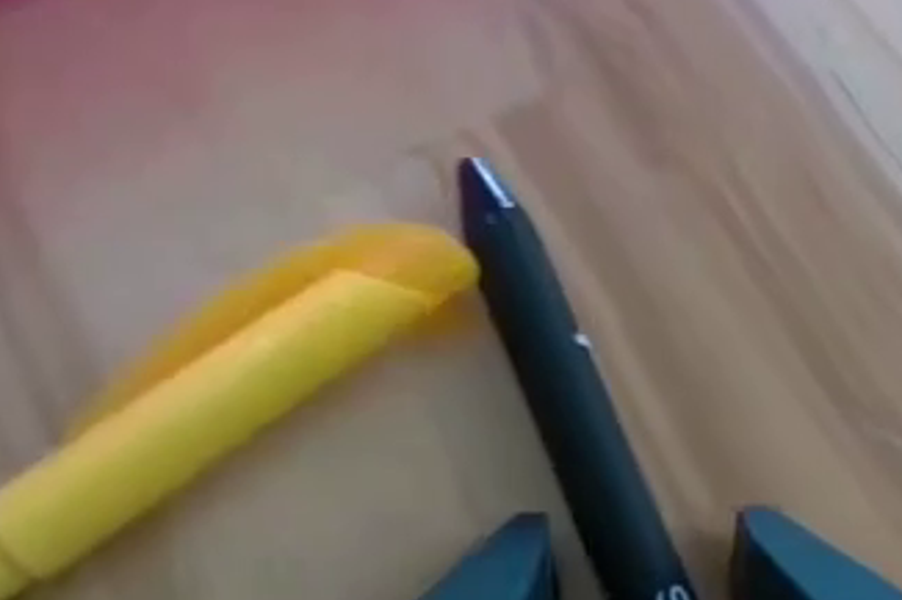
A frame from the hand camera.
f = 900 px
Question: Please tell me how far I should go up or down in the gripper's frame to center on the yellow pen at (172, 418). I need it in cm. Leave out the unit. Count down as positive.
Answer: -2.2

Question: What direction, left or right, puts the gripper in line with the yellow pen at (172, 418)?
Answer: left

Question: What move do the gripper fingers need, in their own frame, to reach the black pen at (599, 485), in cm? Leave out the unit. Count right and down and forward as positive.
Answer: -0.5, -1.5, -1.2

